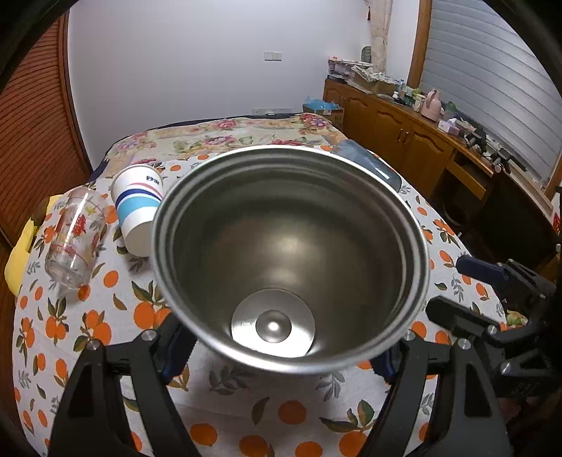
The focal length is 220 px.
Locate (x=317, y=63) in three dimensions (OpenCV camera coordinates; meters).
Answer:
(0.380, -1.725, 1.664)

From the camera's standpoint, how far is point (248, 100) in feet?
5.914

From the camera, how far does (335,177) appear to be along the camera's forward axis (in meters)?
0.095

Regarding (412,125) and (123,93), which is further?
(123,93)

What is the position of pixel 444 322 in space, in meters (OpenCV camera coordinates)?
(0.101, 0.055, 0.095)

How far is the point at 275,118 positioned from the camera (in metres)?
1.262

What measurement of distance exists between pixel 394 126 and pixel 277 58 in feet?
4.118

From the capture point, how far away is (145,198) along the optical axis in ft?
0.586

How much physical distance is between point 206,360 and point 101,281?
0.468 ft

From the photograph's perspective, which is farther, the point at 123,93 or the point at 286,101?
the point at 286,101

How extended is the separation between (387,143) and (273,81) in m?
1.232

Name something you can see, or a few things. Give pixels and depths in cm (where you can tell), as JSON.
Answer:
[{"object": "cream steel tumbler", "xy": [288, 253], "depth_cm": 12.4}, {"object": "clear printed glass", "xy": [76, 239]}, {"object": "striped paper cup", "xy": [139, 207], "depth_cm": 16.9}]

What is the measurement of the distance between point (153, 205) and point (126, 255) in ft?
0.237

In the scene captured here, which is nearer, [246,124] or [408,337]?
[408,337]

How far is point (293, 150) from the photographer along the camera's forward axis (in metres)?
0.091

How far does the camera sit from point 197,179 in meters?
0.081

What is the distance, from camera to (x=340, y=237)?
110 millimetres

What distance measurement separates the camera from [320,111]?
65.11 inches
